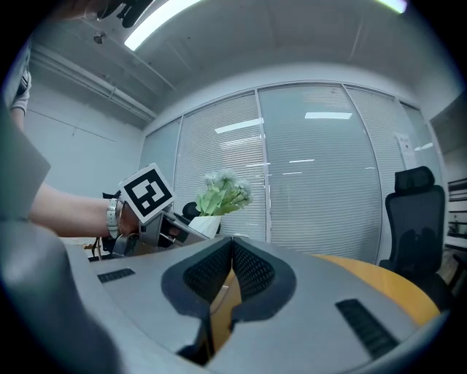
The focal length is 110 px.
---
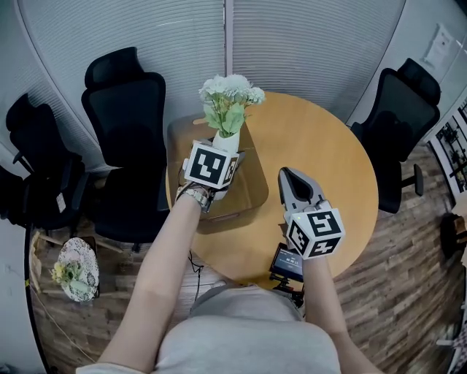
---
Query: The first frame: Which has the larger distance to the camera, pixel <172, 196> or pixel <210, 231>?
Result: pixel <210, 231>
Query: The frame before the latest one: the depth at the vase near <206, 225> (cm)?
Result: around 21.1 centimeters
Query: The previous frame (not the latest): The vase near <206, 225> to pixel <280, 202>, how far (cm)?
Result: around 79.6 centimeters
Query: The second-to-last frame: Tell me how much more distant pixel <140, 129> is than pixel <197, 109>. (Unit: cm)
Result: around 53.8 centimeters
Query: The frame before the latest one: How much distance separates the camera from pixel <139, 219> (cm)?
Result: around 11.6 centimeters
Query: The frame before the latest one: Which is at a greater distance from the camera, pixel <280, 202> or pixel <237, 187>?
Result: pixel <280, 202>
